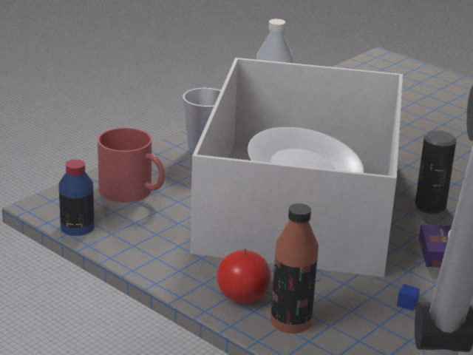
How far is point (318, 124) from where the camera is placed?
1.95m

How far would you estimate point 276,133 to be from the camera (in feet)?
5.97

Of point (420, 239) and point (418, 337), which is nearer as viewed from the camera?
point (418, 337)

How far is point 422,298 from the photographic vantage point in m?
1.57

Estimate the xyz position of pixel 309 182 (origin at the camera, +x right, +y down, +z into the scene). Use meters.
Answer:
(0.107, 0.007, 1.566)

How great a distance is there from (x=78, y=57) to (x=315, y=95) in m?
2.31

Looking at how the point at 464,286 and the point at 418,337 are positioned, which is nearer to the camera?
the point at 464,286

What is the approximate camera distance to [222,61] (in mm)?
4119

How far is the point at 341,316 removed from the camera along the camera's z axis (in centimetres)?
152.4

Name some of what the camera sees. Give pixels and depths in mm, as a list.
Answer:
- bottle (76, 200): 1658 mm
- mug (126, 167): 1758 mm

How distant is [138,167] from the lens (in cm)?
176.7

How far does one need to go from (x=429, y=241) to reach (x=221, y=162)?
1.166 feet

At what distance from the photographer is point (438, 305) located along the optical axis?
121.3 centimetres

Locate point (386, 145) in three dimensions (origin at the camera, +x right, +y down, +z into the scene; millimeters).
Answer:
(273, -59, 1952)

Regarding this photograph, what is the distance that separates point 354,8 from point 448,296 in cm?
365.3

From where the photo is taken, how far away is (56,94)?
378.0 cm

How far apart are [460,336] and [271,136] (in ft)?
2.17
